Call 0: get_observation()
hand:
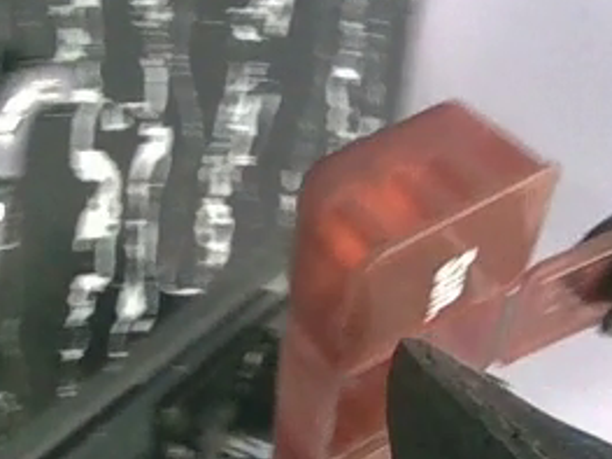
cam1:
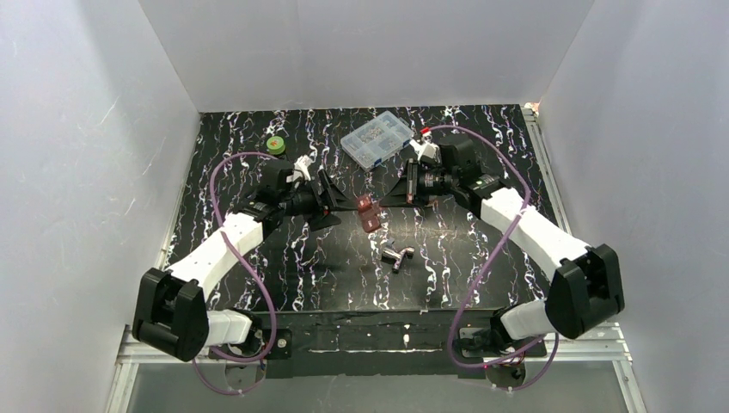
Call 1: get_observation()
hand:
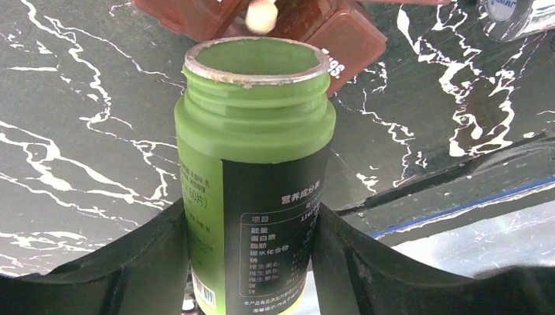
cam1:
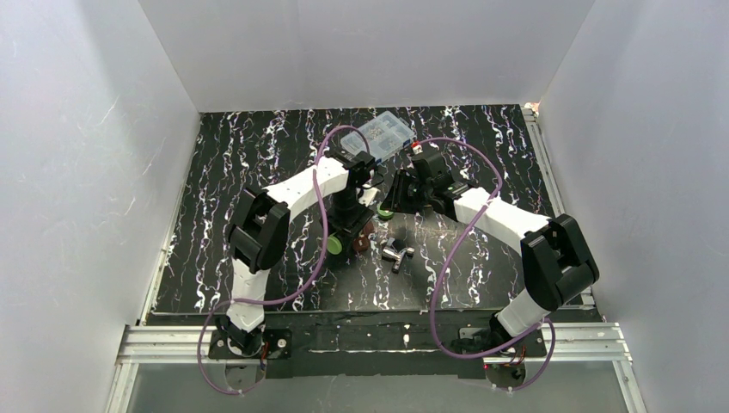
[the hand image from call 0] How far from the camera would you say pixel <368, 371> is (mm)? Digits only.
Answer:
162
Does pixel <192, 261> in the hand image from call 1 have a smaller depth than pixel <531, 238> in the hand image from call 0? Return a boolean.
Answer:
true
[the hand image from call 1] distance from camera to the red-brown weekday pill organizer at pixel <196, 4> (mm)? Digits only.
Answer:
102
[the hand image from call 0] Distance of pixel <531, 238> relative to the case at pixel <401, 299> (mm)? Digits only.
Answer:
26
